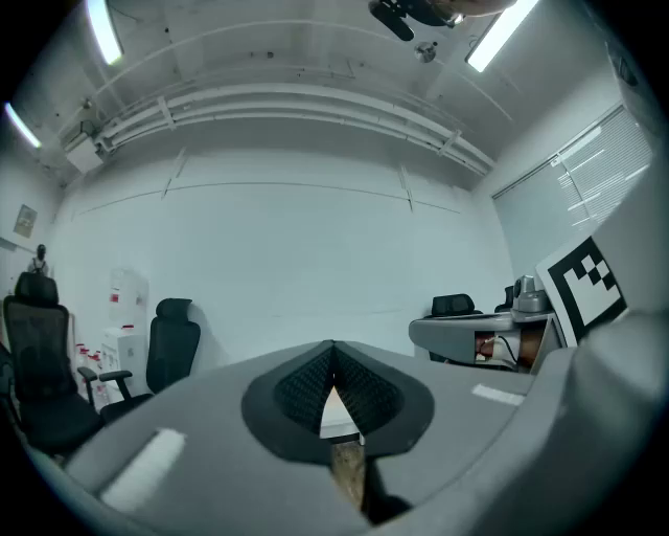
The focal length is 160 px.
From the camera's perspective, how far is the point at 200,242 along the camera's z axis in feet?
3.291

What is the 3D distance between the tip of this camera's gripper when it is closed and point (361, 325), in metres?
1.082

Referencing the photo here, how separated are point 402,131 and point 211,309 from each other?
7.698 ft

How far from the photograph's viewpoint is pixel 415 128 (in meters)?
1.336

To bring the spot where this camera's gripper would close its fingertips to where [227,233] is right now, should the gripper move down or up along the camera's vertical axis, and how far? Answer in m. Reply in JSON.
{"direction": "up", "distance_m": 0.295}

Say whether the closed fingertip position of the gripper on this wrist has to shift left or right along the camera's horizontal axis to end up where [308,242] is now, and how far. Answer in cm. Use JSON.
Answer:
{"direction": "left", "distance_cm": 20.2}

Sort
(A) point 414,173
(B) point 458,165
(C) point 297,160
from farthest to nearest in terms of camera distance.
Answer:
(B) point 458,165, (A) point 414,173, (C) point 297,160

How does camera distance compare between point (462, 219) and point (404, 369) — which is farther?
point (462, 219)

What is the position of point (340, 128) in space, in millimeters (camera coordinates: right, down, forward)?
(75, -1759, 1645)

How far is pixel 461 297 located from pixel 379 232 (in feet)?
2.901

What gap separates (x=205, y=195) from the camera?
1092 mm

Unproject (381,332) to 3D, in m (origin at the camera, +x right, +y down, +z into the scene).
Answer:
(0.353, 0.509, 1.117)

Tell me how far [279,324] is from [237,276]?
0.445 metres

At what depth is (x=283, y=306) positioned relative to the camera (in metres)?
1.035

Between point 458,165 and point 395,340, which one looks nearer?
point 395,340

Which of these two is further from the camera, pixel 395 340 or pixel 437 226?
pixel 437 226

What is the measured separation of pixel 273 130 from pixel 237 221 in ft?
4.118

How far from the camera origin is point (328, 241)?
1.217 meters

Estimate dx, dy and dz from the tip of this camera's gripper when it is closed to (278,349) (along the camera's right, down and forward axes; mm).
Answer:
(-383, 510, 845)

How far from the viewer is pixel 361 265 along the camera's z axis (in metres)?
1.223

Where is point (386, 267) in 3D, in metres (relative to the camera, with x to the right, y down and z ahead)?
(0.428, 0.017, 1.264)

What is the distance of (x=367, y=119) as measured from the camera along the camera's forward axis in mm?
1191

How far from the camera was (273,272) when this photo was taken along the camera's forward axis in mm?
1074

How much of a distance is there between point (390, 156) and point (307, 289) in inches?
73.65

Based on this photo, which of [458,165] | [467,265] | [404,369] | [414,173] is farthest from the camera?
[458,165]

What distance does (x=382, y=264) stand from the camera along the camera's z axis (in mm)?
1263

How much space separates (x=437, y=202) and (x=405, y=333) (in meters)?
1.573
